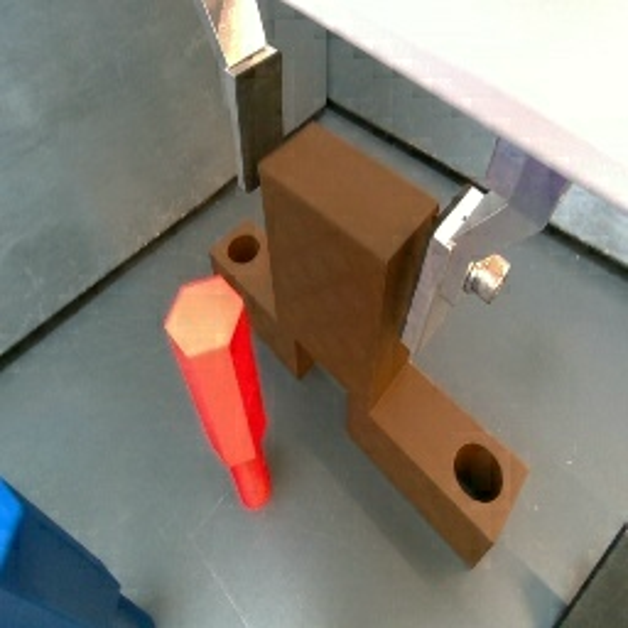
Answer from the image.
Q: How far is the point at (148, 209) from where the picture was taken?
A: Around 26.9 centimetres.
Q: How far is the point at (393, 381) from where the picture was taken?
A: Around 17.7 centimetres.
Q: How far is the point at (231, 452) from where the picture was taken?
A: Around 13.9 centimetres.
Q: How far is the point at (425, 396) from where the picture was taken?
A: Around 17.3 centimetres.
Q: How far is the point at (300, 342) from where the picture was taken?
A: Around 18.8 centimetres.
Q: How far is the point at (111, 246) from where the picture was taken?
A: Around 25.7 centimetres.
